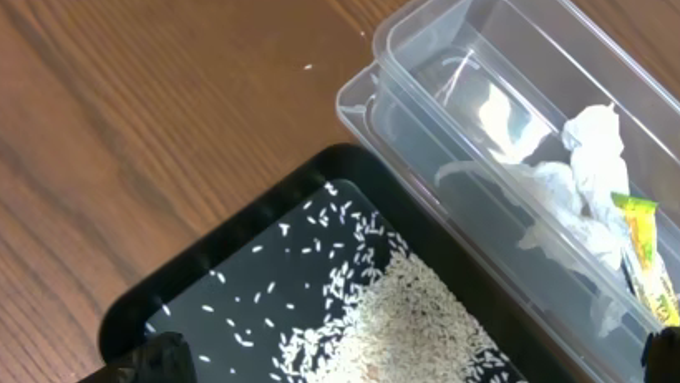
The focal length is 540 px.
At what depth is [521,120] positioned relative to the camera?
0.416 meters

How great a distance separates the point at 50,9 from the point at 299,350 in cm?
29.1

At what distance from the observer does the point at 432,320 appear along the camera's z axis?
0.356 meters

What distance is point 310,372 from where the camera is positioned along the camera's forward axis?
1.109 feet

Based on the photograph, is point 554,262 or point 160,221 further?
point 160,221

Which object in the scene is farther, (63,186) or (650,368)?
(63,186)

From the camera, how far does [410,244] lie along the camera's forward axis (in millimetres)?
372

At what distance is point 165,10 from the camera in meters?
0.410

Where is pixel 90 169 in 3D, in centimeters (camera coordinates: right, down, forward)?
(-15.6, -1.4, 36.5)

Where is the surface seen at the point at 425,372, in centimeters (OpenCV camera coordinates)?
(5.5, 11.6, 34.5)

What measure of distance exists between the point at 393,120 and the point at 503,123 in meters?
0.108

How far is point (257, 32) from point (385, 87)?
13.4cm

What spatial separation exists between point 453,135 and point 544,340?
167 mm

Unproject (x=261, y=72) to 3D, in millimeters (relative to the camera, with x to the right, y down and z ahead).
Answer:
(-56, -88, 403)

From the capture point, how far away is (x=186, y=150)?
37.6cm

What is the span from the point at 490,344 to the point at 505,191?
0.115 m

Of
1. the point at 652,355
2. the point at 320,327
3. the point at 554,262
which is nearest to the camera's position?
the point at 652,355

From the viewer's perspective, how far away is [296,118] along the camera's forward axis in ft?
1.294

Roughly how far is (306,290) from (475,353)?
119mm

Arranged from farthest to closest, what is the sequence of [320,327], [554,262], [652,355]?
1. [320,327]
2. [554,262]
3. [652,355]

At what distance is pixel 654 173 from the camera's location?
1.208ft

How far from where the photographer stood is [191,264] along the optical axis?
34.6 cm

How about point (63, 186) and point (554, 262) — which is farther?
point (63, 186)
